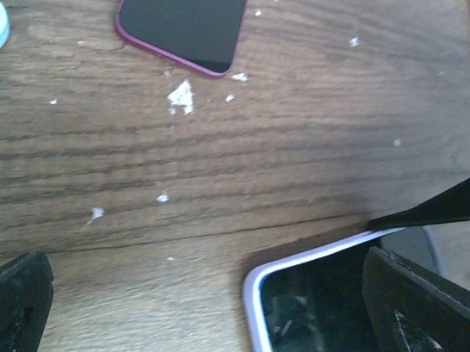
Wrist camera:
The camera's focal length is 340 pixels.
Would the pink phone case near (x=121, y=33) get closer to the centre if the camera's view shifted right?
a: yes
b: no
b
Sliding the pink phone case near (x=121, y=33) straight sideways out of the frame, which way is the longer trip, left or right?
a: right
b: left
a
